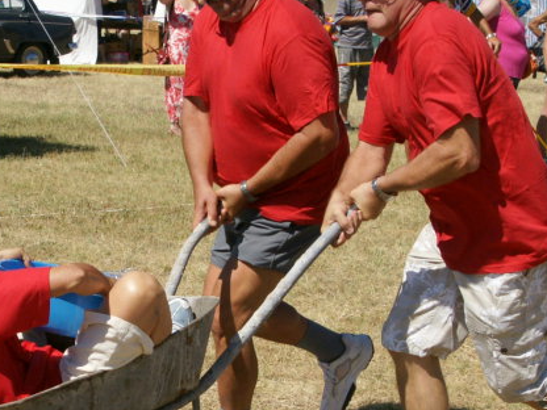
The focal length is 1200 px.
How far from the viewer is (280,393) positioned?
212 inches

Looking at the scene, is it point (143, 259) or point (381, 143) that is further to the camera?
point (143, 259)

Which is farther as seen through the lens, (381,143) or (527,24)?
(527,24)

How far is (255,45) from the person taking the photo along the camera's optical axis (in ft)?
13.6

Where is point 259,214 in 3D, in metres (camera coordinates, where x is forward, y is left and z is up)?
(4.29, 0.05, -0.04)

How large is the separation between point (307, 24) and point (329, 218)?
698 millimetres

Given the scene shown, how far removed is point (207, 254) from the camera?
790 cm

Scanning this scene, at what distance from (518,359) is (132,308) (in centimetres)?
130

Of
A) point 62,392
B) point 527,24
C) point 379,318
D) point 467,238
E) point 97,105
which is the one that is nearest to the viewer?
point 62,392

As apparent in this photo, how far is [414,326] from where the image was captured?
4061 mm

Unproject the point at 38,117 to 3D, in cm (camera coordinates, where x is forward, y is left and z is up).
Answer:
(1490, 294, 110)

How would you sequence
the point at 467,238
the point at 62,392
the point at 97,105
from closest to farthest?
the point at 62,392 < the point at 467,238 < the point at 97,105

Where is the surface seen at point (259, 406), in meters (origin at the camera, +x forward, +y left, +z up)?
(5.22, 0.06, -0.88)

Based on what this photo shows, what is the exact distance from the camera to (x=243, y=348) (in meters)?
4.40

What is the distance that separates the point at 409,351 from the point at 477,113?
0.89 metres

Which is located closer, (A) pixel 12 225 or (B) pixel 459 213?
(B) pixel 459 213

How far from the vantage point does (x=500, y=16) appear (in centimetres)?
1136

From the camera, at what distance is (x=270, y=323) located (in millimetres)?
4595

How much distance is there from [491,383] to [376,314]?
2.68 meters

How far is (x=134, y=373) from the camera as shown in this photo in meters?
3.52

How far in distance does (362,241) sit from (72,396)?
5.25 meters

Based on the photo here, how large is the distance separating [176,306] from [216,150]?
0.65 meters

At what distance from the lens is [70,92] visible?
18018 mm
